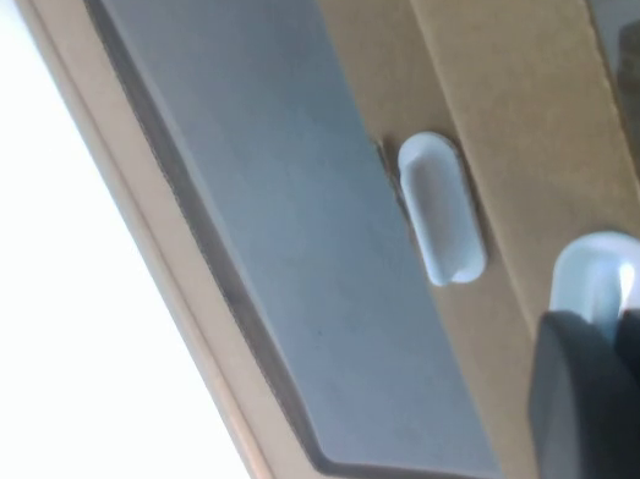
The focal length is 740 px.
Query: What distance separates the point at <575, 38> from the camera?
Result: Roughly 10.9 centimeters from the viewpoint.
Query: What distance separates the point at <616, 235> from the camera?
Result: Roughly 11.4 centimeters from the viewpoint.
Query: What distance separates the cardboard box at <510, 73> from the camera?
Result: Roughly 11.5 centimeters from the viewpoint.
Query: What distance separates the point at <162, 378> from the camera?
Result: Roughly 26.3 centimeters from the viewpoint.
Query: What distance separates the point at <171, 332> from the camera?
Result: Roughly 26.8 centimeters from the viewpoint.
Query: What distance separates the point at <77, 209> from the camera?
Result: Roughly 24.7 centimeters from the viewpoint.
